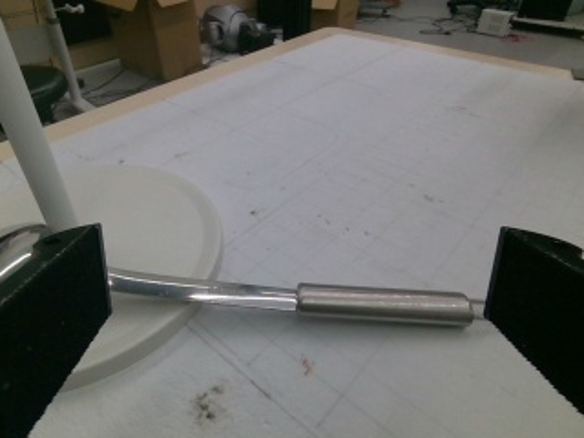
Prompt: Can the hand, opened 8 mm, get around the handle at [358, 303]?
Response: no

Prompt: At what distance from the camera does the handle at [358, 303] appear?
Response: 22.9 cm

